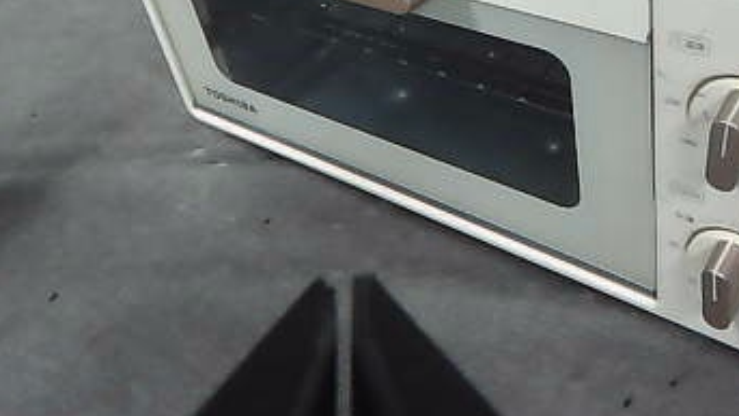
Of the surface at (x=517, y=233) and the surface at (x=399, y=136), the surface at (x=399, y=136) is higher.
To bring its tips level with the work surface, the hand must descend twelve inches.
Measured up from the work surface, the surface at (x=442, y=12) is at six inches.
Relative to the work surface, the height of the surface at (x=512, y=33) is six inches.
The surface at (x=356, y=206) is zero inches above the work surface.
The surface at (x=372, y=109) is three inches above the work surface.
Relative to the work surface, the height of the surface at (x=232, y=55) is three inches.
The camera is fifteen inches above the work surface.
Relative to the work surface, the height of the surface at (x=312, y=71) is three inches.
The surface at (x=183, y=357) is zero inches above the work surface.
